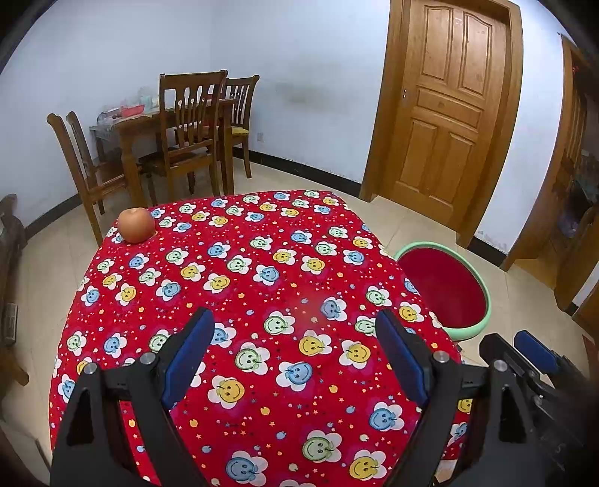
The closed wooden door near 445,112 lies at roughly 1219 mm from the camera.
From the viewpoint of this photo, the cluttered dining table near 127,120 is 753 mm away.
Of the spot at pixel 403,280 and the spot at pixel 417,205, the one farther from the camera is the spot at pixel 417,205.
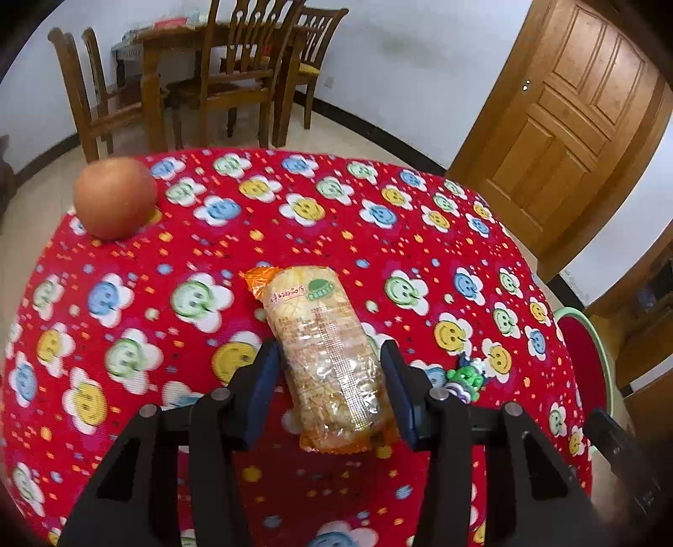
The spot at pixel 210,352 lies at roughly 131 mm from the camera.
From the viewpoint of this photo, the spot at pixel 396,144 is 1568 mm away.
Of the small toy near 466,375 and the table near 295,244, the one farther from the camera is the table.
